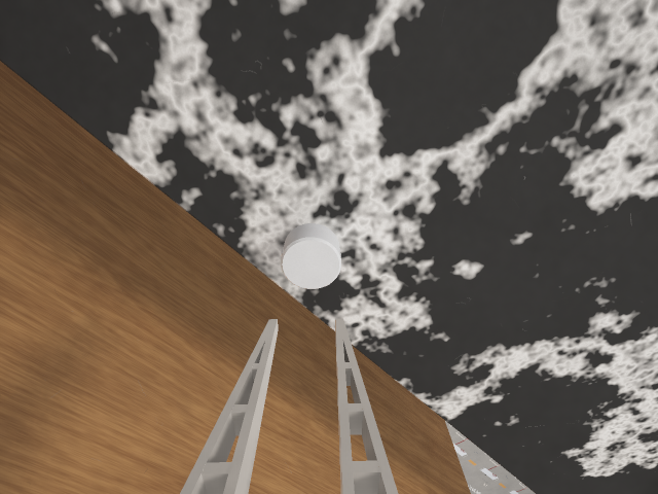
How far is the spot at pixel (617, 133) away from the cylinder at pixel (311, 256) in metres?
Between the spot at pixel (617, 133) and the cylinder at pixel (311, 256), the distance is 0.171 metres.
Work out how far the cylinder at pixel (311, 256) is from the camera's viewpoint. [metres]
The camera is separated from the cylinder at pixel (311, 256) by 0.169 metres.
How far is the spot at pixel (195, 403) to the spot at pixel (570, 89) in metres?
The segment joining the spot at pixel (195, 403) and the spot at pixel (570, 89) has a length of 0.425 metres.
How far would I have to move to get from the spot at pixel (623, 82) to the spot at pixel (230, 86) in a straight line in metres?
Measured in 3D, the distance from the spot at pixel (623, 82) to the spot at pixel (230, 86) is 0.187 metres.
